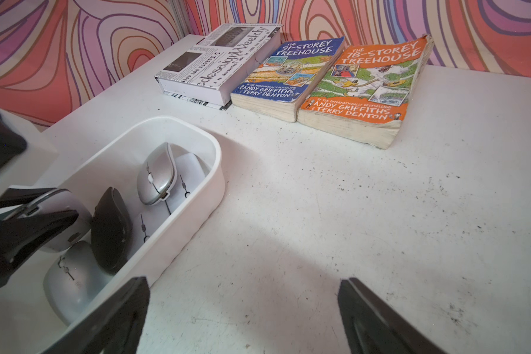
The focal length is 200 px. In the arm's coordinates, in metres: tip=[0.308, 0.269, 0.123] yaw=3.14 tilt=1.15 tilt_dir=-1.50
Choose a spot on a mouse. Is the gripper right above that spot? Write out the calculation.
Mouse: at (75, 280)
Going straight down, the gripper lands at: (266, 318)
Error right in the picture ≈ -0.203 m
Error up in the picture ≈ 0.031 m
Picture right, in the arm's axes = (cos(yaw), sin(yaw)) = (cos(3.14), sin(3.14)) = (-1.000, 0.002)
Picture up, in the arm's axes = (-sin(yaw), cos(yaw)) = (-0.002, -1.000)
Move = error right × picture right + error up × picture up = -0.203 × (-1.000, 0.002) + 0.031 × (-0.002, -1.000) = (0.203, -0.031) m
Goal = tip + move = (0.308, 0.269) + (0.203, -0.031) = (0.511, 0.238) m
Length of the move = √(0.203² + (-0.031)²) = 0.205 m
Lined up (within 0.02 m)? 0.205 ≥ 0.02, so no
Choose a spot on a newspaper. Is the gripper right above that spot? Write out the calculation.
Newspaper: at (204, 67)
Going straight down, the gripper lands at: (266, 318)
Error right in the picture ≈ -0.101 m
Error up in the picture ≈ 0.397 m
Picture right, in the arm's axes = (cos(yaw), sin(yaw)) = (cos(3.14), sin(3.14)) = (-1.000, 0.002)
Picture up, in the arm's axes = (-sin(yaw), cos(yaw)) = (-0.002, -1.000)
Move = error right × picture right + error up × picture up = -0.101 × (-1.000, 0.002) + 0.397 × (-0.002, -1.000) = (0.100, -0.397) m
Goal = tip + move = (0.308, 0.269) + (0.100, -0.397) = (0.408, -0.128) m
Length of the move = √(0.100² + (-0.397)²) = 0.409 m
Lined up (within 0.02 m)? 0.409 ≥ 0.02, so no
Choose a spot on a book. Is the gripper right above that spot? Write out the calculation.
Book: at (356, 106)
Going straight down, the gripper lands at: (266, 318)
Error right in the picture ≈ 0.141 m
Error up in the picture ≈ 0.225 m
Picture right, in the arm's axes = (cos(yaw), sin(yaw)) = (cos(3.14), sin(3.14)) = (-1.000, 0.002)
Picture up, in the arm's axes = (-sin(yaw), cos(yaw)) = (-0.002, -1.000)
Move = error right × picture right + error up × picture up = 0.141 × (-1.000, 0.002) + 0.225 × (-0.002, -1.000) = (-0.141, -0.225) m
Goal = tip + move = (0.308, 0.269) + (-0.141, -0.225) = (0.167, 0.044) m
Length of the move = √((-0.141)² + (-0.225)²) = 0.266 m
Lined up (within 0.02 m)? 0.266 ≥ 0.02, so no
